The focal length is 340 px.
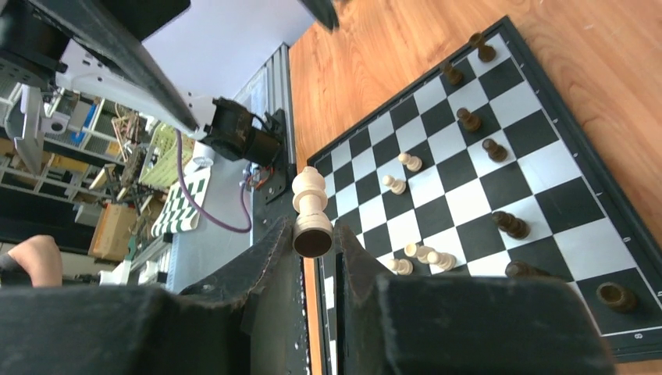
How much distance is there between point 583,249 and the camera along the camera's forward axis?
237 mm

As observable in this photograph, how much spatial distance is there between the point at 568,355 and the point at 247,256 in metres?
0.081

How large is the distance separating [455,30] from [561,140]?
0.218 metres

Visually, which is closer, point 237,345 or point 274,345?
point 237,345

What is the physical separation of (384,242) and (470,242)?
0.311ft

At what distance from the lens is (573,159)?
259 mm

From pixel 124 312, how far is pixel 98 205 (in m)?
4.666

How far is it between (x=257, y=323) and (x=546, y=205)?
265mm

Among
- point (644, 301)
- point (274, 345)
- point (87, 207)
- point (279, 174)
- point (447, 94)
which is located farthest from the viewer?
point (87, 207)

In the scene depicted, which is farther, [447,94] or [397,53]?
[397,53]

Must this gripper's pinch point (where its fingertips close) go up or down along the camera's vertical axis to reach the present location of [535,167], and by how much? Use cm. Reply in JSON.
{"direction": "up", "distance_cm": 3.3}

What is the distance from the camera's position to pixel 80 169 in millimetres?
3828

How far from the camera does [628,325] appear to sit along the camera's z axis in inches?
8.22

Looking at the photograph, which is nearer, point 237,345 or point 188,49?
point 237,345

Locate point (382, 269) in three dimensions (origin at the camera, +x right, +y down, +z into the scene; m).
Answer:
(0.015, 0.022, 0.089)

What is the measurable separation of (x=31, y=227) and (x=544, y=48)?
451.0 cm

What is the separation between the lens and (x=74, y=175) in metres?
3.783

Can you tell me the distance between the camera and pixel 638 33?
0.896 ft

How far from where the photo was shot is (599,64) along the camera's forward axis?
286 millimetres

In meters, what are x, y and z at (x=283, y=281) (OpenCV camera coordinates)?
(-0.016, 0.034, 0.120)

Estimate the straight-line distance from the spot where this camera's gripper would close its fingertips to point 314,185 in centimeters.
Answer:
2.1

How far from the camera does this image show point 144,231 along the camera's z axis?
115.71 inches

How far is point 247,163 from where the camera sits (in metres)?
0.722

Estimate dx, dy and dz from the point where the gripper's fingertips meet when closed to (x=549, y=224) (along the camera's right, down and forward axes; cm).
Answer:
(17.8, 1.2, 10.7)

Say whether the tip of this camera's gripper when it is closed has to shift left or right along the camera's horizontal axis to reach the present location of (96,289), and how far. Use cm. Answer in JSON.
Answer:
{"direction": "left", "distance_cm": 1.7}

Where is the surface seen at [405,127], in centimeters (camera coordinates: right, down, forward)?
(9.2, -6.9, 39.8)

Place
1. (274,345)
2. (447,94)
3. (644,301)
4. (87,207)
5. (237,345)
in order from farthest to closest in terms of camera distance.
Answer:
(87,207)
(447,94)
(644,301)
(274,345)
(237,345)
